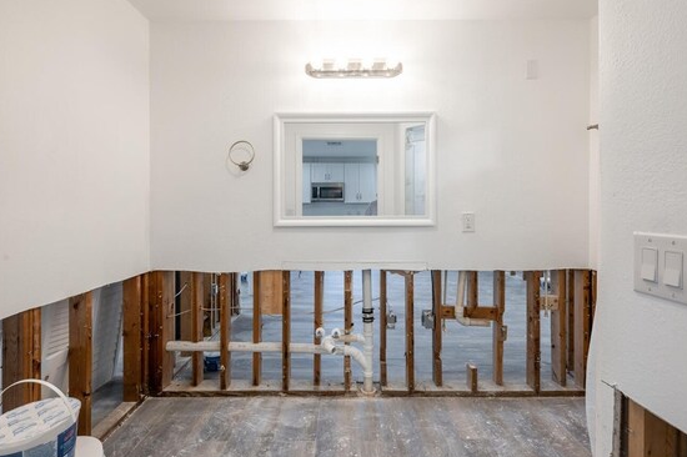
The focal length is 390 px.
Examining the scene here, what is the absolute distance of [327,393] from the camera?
2265mm

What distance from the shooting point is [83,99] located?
172cm

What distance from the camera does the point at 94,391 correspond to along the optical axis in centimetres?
232

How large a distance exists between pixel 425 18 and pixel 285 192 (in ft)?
4.17

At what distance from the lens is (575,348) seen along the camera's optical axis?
2.34m

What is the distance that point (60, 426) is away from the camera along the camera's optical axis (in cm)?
121

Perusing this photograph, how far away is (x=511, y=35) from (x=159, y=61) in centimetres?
205

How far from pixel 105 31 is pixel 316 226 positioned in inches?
56.0

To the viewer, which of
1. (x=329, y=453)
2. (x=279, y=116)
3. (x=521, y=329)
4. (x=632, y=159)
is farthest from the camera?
(x=521, y=329)

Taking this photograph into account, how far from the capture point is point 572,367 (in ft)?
7.77

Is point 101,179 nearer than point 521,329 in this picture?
Yes

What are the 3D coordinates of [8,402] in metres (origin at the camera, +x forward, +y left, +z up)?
(1.45, 1.27, -0.66)

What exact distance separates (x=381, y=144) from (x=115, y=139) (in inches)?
55.8

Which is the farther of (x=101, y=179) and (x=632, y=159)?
(x=101, y=179)

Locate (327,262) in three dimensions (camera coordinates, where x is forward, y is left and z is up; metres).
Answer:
(2.27, 0.09, -0.20)

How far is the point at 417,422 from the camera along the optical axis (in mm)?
1979

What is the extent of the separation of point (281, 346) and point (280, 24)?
189 centimetres

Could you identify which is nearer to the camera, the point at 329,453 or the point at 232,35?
the point at 329,453

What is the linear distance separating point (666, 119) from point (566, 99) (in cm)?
192

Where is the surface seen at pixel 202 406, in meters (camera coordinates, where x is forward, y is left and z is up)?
(2.16, 0.80, -1.01)

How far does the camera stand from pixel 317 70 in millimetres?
2183

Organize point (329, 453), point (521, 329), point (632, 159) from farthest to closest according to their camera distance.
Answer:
point (521, 329), point (329, 453), point (632, 159)

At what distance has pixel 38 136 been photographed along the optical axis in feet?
4.77
